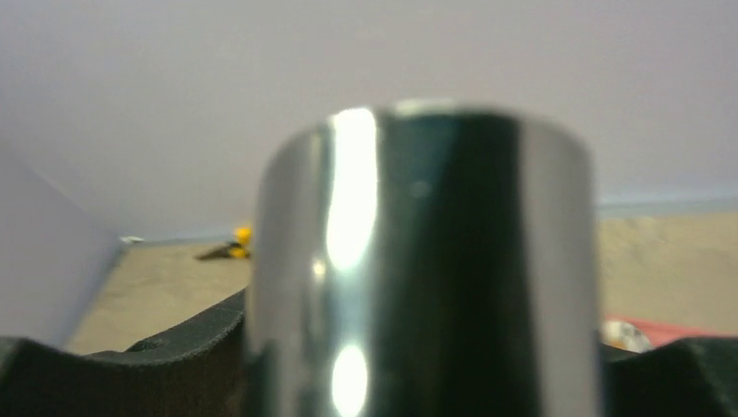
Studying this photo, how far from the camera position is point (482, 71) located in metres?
0.465

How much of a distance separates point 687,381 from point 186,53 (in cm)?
57.9

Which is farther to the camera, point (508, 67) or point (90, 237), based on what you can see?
point (90, 237)

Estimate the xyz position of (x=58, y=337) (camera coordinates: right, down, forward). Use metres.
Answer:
(-0.562, 0.233, 0.757)

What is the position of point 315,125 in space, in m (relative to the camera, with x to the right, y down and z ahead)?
(-0.071, -0.109, 0.565)

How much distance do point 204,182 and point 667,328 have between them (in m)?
0.659

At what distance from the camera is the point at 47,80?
1.933ft

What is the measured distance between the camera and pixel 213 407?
0.066 m

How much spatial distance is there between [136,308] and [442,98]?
2.004 ft

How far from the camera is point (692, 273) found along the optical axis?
0.456 m

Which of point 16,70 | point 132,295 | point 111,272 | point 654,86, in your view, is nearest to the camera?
point 654,86

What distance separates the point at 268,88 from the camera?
0.536 metres

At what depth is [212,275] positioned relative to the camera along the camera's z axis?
2.327 feet

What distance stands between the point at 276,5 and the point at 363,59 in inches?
4.18

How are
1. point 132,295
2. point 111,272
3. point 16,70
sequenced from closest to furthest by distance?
point 16,70, point 132,295, point 111,272

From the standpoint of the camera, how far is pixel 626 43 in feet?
1.352

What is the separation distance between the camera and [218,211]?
2.461ft

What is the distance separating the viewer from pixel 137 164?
0.696 meters

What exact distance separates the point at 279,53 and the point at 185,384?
0.491 meters

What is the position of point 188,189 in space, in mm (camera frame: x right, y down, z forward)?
(-304, -32, 719)

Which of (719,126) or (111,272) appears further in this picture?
(111,272)

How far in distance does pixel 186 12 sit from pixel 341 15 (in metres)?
0.178

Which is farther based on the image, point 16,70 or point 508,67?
point 16,70
